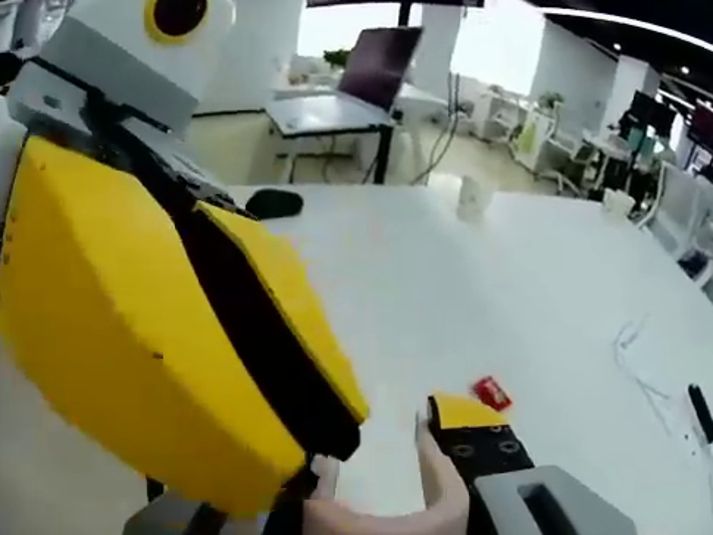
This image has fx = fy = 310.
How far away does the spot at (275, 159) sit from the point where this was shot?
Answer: That's 268.4cm.
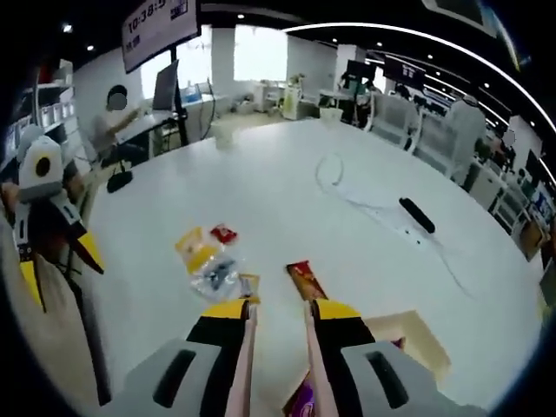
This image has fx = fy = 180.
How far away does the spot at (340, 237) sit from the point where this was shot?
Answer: That's 29.7cm.
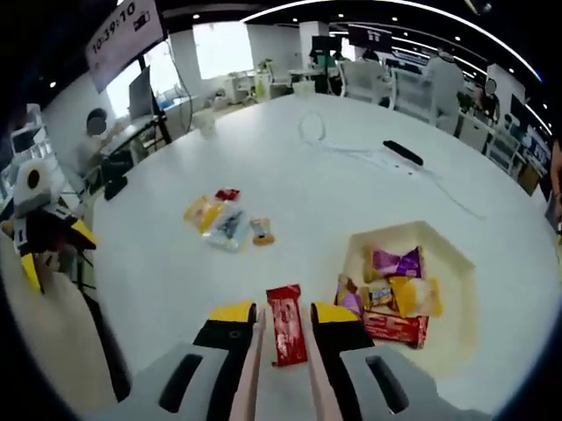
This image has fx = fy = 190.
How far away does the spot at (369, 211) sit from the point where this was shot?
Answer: That's 26.2cm.
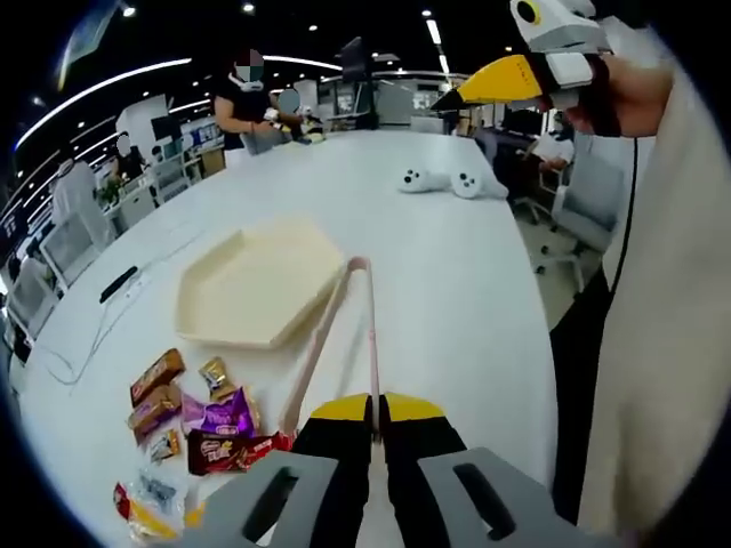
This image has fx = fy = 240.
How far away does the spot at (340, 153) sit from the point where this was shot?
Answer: That's 85.2cm.
